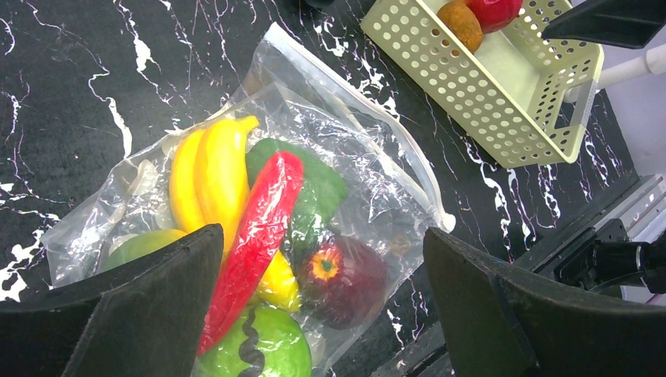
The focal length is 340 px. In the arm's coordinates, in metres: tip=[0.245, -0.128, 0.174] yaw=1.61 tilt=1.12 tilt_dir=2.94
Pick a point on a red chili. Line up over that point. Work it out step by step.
Red chili: pixel (273, 194)
Where the gripper would land: (268, 239)
Offset right in the picture ≈ 0.001 m
Offset up in the picture ≈ 0.030 m
Picture right, in the arm's axes = (cos(yaw), sin(yaw)) = (cos(1.61), sin(1.61)) = (-0.039, 0.999)
Picture up, in the arm's axes = (-sin(yaw), cos(yaw)) = (-0.999, -0.039)
Move = offset right × picture right + offset up × picture up = 0.001 × (-0.039, 0.999) + 0.030 × (-0.999, -0.039) = (-0.030, 0.000) m
Goal = tip + move = (0.245, -0.128) + (-0.030, 0.000) = (0.215, -0.128) m
Distance to move = √((-0.030)² + 0.000²) = 0.030 m
Already lined up (within 0.02 m)? 0.030 ≥ 0.02, so no
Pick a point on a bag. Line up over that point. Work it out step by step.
Bag: pixel (334, 156)
Where the gripper would land: (268, 239)
Offset right in the picture ≈ 0.051 m
Offset up in the picture ≈ 0.065 m
Picture right, in the arm's axes = (cos(yaw), sin(yaw)) = (cos(1.61), sin(1.61)) = (-0.039, 0.999)
Picture up, in the arm's axes = (-sin(yaw), cos(yaw)) = (-0.999, -0.039)
Move = offset right × picture right + offset up × picture up = 0.051 × (-0.039, 0.999) + 0.065 × (-0.999, -0.039) = (-0.067, 0.048) m
Goal = tip + move = (0.245, -0.128) + (-0.067, 0.048) = (0.178, -0.080) m
Distance to move = √((-0.067)² + 0.048²) = 0.082 m
Already lined up (within 0.02 m)? 0.082 ≥ 0.02, so no
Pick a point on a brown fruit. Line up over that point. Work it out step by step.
Brown fruit: pixel (456, 16)
Where the gripper would land: (268, 239)
Offset right in the picture ≈ 0.225 m
Offset up in the picture ≈ 0.267 m
Picture right, in the arm's axes = (cos(yaw), sin(yaw)) = (cos(1.61), sin(1.61)) = (-0.039, 0.999)
Picture up, in the arm's axes = (-sin(yaw), cos(yaw)) = (-0.999, -0.039)
Move = offset right × picture right + offset up × picture up = 0.225 × (-0.039, 0.999) + 0.267 × (-0.999, -0.039) = (-0.276, 0.214) m
Goal = tip + move = (0.245, -0.128) + (-0.276, 0.214) = (-0.031, 0.086) m
Distance to move = √((-0.276)² + 0.214²) = 0.349 m
Already lined up (within 0.02 m)? 0.349 ≥ 0.02, so no
